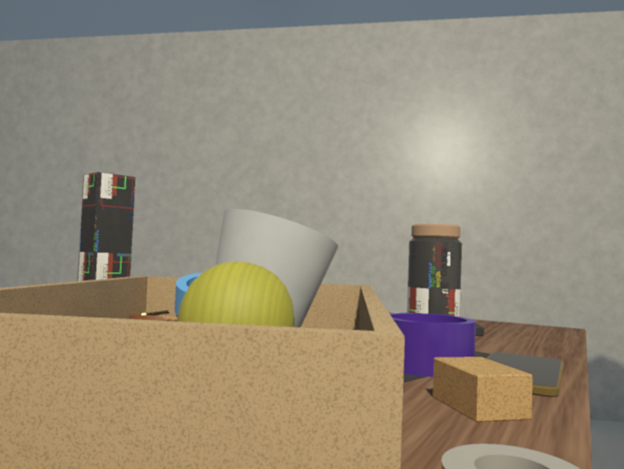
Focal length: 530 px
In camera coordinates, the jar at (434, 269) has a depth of 58.2 centimeters.
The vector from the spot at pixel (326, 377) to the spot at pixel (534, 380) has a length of 30.4 centimeters.
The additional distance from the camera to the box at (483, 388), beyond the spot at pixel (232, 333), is 13.9 centimeters.
